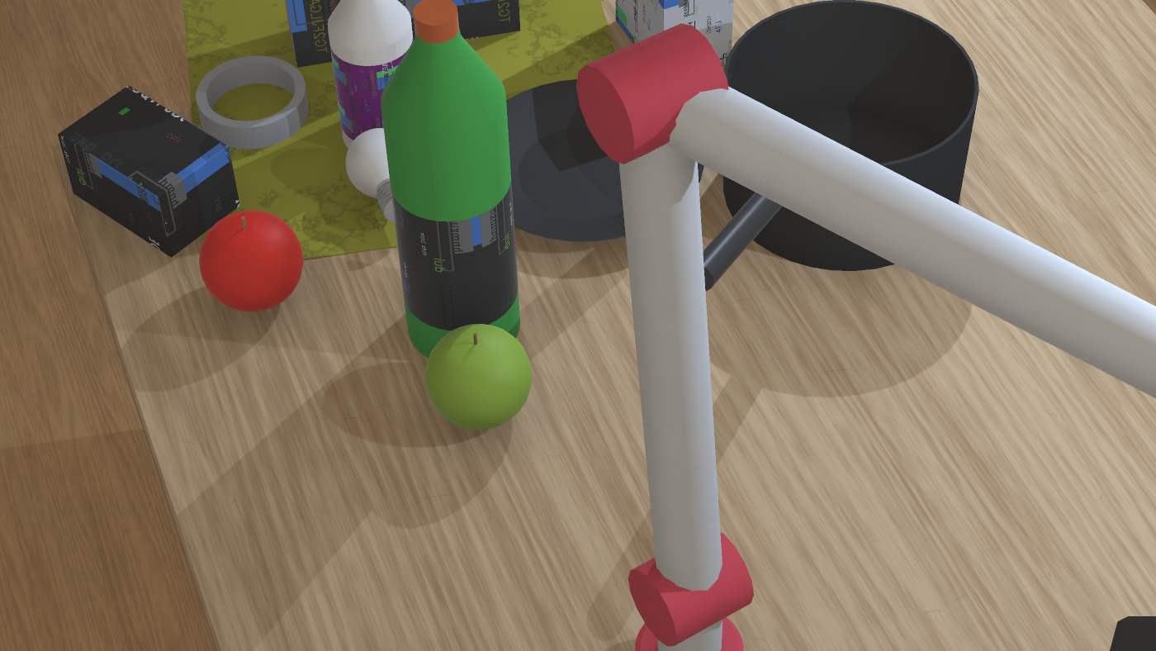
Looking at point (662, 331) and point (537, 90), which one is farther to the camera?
point (537, 90)

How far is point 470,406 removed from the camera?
5.190ft

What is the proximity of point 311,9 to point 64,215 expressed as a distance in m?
1.074

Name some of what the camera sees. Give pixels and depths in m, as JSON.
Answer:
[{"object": "pot", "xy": [855, 101], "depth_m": 1.850}, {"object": "bottle", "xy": [450, 182], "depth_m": 1.530}]

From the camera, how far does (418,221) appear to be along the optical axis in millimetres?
1566

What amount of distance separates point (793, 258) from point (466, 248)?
29.6 centimetres

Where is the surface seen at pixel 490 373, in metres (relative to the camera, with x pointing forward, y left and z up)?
(1.578, 0.064, -0.034)

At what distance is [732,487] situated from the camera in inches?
62.39

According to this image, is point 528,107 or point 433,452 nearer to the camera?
point 433,452

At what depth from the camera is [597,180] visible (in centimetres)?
180.1

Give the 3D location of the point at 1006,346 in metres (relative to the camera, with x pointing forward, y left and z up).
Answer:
(1.672, -0.328, -0.016)

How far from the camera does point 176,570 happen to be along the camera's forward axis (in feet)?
8.030

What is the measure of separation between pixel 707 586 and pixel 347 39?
0.602 m

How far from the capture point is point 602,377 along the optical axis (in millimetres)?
1660

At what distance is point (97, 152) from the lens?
1744mm

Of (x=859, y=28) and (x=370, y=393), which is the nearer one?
(x=370, y=393)

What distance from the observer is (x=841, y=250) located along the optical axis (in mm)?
1714

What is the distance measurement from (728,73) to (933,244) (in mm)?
633
